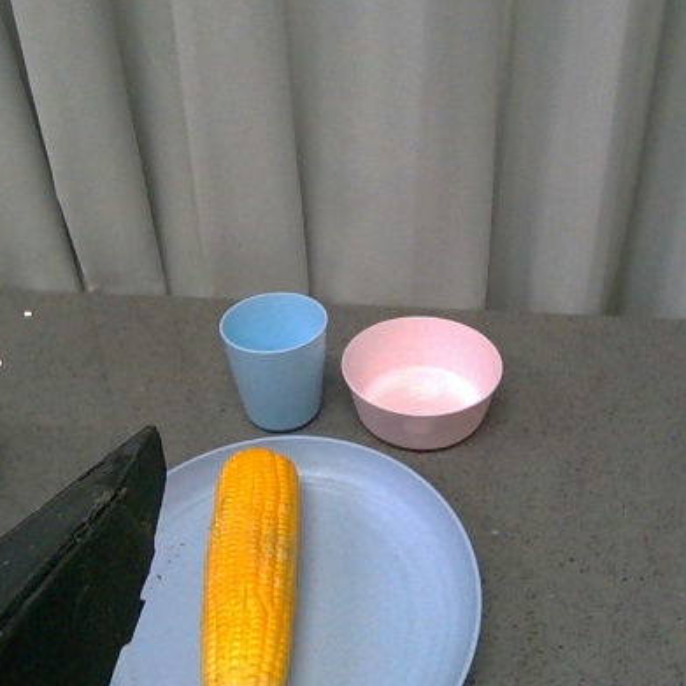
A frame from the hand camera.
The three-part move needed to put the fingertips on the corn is 0.07 metres to the left, 0.24 metres down and 0.17 metres forward.
